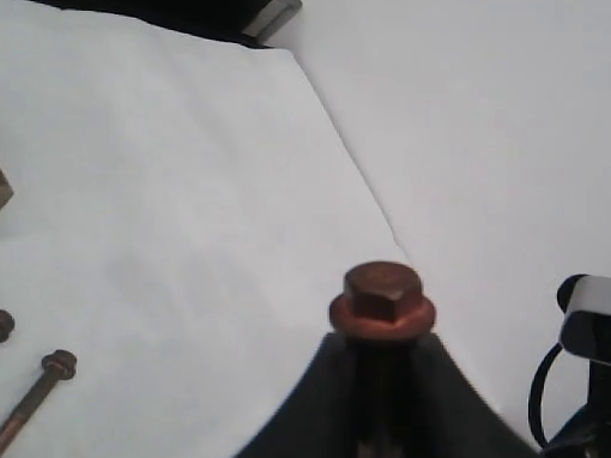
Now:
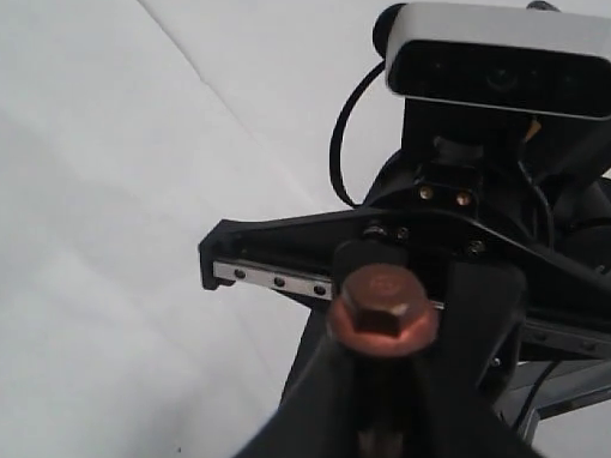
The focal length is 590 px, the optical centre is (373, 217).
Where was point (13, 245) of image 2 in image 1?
[222, 366]
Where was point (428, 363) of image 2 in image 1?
on the gripper
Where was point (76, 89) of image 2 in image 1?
[297, 237]
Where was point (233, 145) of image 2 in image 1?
hidden
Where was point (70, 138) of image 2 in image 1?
[284, 279]
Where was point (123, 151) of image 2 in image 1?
[322, 297]
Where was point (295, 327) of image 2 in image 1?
out of view
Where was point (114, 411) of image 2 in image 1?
out of view
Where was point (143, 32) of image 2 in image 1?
[356, 196]
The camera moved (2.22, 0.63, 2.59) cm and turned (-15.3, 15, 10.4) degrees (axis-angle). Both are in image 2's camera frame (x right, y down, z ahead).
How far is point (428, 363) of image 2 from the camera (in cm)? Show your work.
In image 1: it moves with the camera, so can't triangulate
Estimated depth ≈ 9.9 cm
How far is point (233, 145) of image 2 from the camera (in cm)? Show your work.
In image 1: hidden, so can't triangulate
Estimated depth ≈ 70.9 cm
